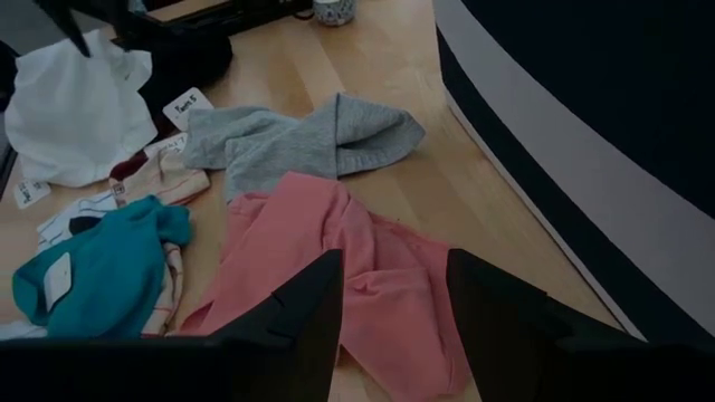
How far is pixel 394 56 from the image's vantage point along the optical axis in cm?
45.2

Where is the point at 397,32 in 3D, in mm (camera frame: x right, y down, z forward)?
(48, -228, 482)

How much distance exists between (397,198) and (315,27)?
0.336 metres

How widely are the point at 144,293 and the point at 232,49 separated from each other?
38.3 cm

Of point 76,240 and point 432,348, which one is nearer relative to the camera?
point 432,348

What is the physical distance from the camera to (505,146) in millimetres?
270

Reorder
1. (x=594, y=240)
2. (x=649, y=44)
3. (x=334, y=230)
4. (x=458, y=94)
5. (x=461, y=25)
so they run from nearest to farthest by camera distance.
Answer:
1. (x=649, y=44)
2. (x=594, y=240)
3. (x=461, y=25)
4. (x=334, y=230)
5. (x=458, y=94)

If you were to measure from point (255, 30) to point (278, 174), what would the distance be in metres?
0.320

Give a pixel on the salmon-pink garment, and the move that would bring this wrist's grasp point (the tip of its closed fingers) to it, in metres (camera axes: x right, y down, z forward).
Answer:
(358, 257), offset (-0.013, 0.021, 0.156)

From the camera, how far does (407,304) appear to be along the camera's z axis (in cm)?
23.4

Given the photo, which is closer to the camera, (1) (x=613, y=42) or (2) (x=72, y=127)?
(1) (x=613, y=42)

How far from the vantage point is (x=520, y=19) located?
168 mm

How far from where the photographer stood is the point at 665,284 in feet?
0.542

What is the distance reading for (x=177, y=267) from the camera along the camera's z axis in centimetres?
30.3

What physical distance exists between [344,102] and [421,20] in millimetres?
238

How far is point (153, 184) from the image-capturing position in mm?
368

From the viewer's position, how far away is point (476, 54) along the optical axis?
0.791ft

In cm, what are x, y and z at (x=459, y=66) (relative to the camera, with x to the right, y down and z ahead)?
(7.8, -10.9, 28.6)
